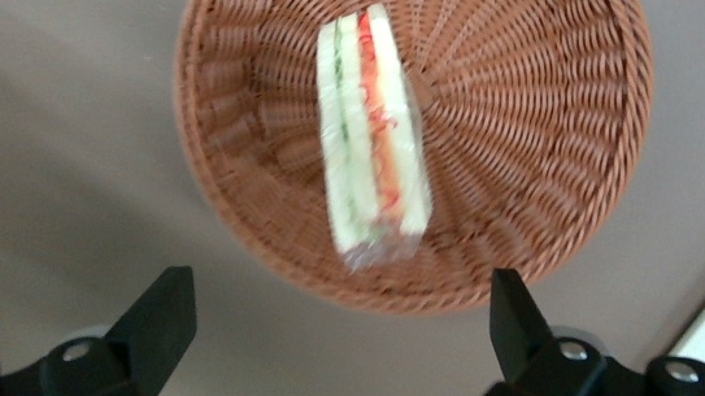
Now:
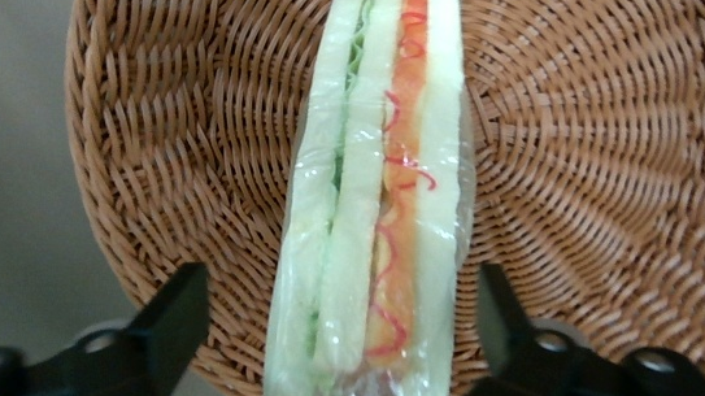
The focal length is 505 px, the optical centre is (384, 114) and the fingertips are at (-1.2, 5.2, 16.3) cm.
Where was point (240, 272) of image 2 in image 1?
[306, 225]
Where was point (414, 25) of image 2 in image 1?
[367, 42]
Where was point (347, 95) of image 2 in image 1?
[339, 92]
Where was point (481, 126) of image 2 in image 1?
[426, 90]
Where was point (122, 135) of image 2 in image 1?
[217, 155]
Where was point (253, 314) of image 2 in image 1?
[322, 248]
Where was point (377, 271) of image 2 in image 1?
[377, 173]
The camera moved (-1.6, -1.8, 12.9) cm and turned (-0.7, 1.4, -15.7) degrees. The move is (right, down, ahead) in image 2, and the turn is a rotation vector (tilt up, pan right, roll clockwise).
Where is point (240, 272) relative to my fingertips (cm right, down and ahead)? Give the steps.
Same point in image 1: (306, 225)
Lens distortion: small
Corrected for the turn = (306, 225) rotated by (0.7, -1.4, 15.7) degrees = (267, 192)
Parallax in y = 192 - 272 = -80 px
Pixels from centre = 192 - 114 = 78 px
Depth = (focal length · move down - pixels from centre · move ahead) / parallax = (505 · (-1.8) - 78 · 12.9) / (-80) = (-909 - 1006.2) / (-80) = -1915.2 / (-80) = 23.9 cm
Right of the camera = (x - centre x) · depth / focal length = (240 - 384) · 23.9 / 505 = -6.8 cm
Down from the camera = (y - centre y) · depth / focal length = (272 - 114) · 23.9 / 505 = 7.5 cm
From the fingertips = (right, down, depth) - fingertips = (-6.8, 7.5, 23.9) - (-1.2, 5.2, 16.3) = (-5.6, 2.3, 7.6) cm
Between the fingers? no
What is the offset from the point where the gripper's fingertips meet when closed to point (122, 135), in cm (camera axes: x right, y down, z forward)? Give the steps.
Same point in image 1: (217, 155)
Lens distortion: small
Corrected for the turn = (217, 155) rotated by (0.7, -1.4, 15.7) degrees = (199, 100)
Parallax in x = 199 - 122 = 77 px
Pixels from centre = 199 - 384 = -185 px
Depth = (focal length · move right - pixels from centre · move ahead) / parallax = (505 · (-1.6) - (-185) · 12.9) / 77 = (-808 - (-2386.5)) / 77 = 1578.5 / 77 = 20.5 cm
Right of the camera = (x - centre x) · depth / focal length = (122 - 384) · 20.5 / 505 = -10.6 cm
Down from the camera = (y - centre y) · depth / focal length = (135 - 114) · 20.5 / 505 = 0.9 cm
From the fingertips = (right, down, depth) - fingertips = (-10.6, 0.9, 20.5) - (-1.2, 5.2, 16.3) = (-9.4, -4.3, 4.2) cm
Between the fingers? no
